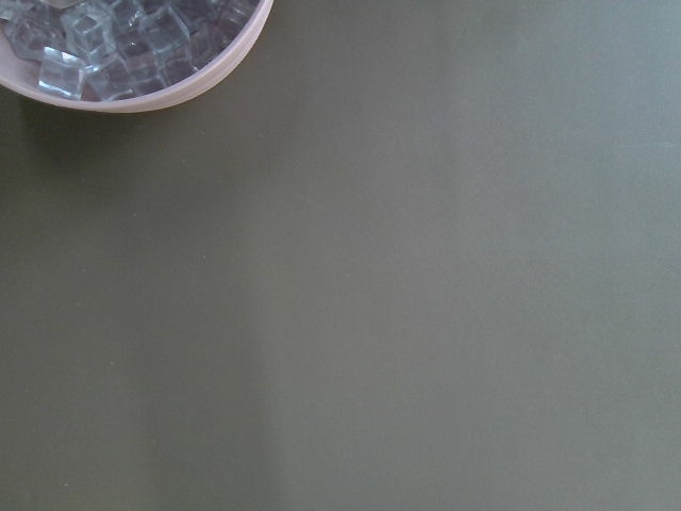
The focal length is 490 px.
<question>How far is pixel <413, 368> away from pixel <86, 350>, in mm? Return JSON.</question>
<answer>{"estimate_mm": 236}</answer>
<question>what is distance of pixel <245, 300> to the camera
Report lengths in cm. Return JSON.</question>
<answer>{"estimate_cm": 35.6}</answer>
